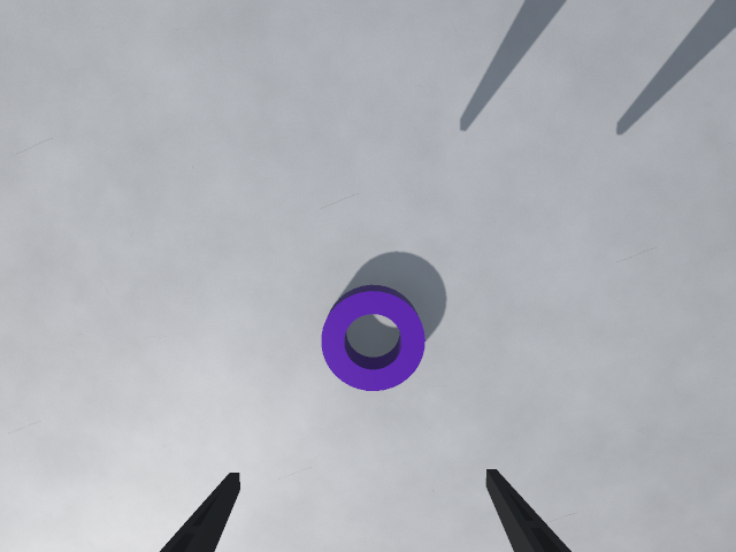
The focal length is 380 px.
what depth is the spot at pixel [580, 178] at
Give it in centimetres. 21.5 cm
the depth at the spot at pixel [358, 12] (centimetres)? 20.3 cm
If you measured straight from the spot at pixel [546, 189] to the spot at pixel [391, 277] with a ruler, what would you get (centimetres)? 10.1 cm
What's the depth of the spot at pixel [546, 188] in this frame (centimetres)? 21.6 cm
